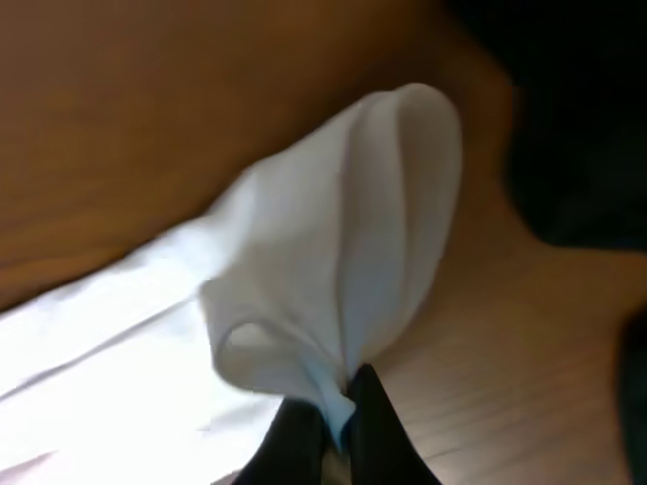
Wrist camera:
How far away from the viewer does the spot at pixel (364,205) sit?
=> I'd say 0.222 metres.
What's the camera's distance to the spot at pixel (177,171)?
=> 0.285 metres, roughly.
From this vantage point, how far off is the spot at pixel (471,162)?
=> Looks like 0.246 metres.
